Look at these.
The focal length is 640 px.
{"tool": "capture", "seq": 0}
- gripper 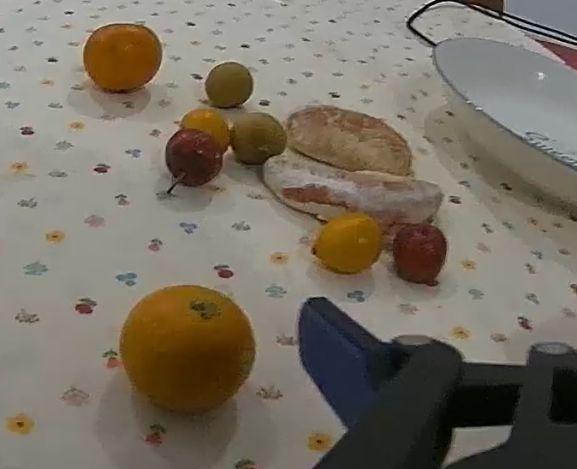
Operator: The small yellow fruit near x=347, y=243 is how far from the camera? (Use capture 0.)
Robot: 25.5 centimeters
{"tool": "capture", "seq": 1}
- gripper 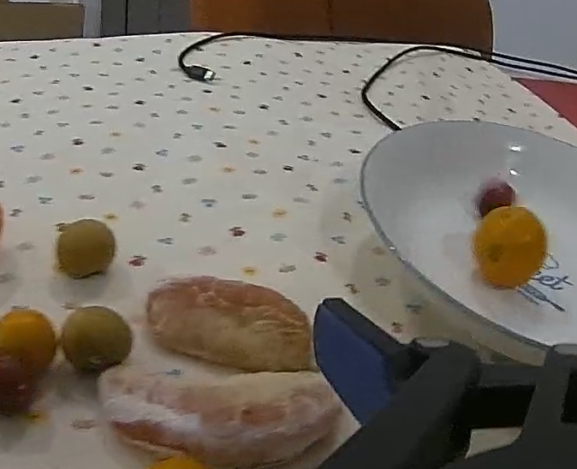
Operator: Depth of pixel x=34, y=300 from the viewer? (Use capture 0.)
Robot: 20.6 centimeters
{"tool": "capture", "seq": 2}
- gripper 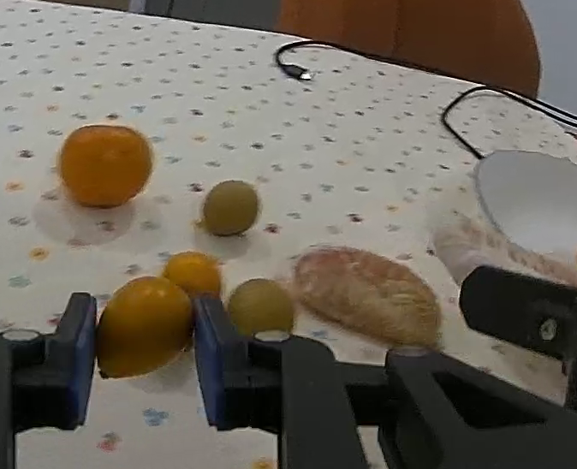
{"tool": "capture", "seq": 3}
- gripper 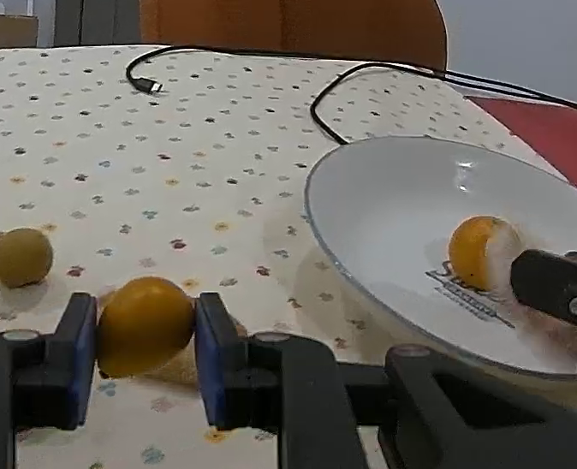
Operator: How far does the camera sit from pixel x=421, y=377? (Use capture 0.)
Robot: 9.5 centimeters
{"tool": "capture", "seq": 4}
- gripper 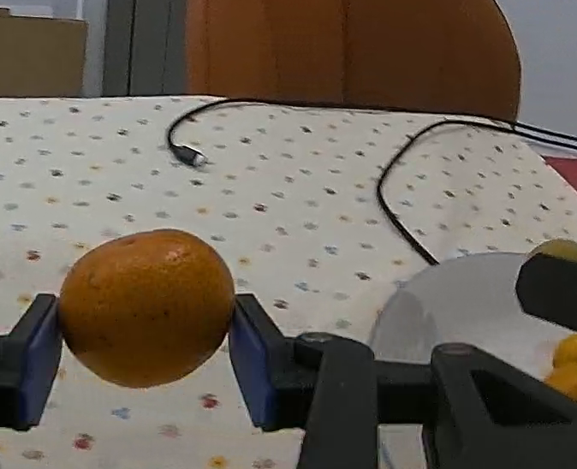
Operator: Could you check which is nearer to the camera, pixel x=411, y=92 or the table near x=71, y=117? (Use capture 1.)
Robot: the table near x=71, y=117
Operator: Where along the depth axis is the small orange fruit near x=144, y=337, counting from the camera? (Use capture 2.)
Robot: 13.8 centimeters
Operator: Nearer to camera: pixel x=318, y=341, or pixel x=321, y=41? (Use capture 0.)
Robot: pixel x=318, y=341
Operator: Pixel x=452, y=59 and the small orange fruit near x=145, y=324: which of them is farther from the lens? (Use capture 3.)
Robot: pixel x=452, y=59
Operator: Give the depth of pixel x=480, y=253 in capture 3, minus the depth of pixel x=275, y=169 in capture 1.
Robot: -6.4 centimeters
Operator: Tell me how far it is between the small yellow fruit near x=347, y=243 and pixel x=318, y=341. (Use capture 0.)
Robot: 12.1 centimeters
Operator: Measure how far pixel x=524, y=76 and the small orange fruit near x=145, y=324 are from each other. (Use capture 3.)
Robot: 126.3 centimeters
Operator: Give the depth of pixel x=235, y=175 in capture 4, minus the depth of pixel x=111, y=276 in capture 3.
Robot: 13.5 centimeters
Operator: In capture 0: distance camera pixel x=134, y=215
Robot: 25.8 centimeters
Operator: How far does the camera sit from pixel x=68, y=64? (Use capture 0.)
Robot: 35.4 centimeters
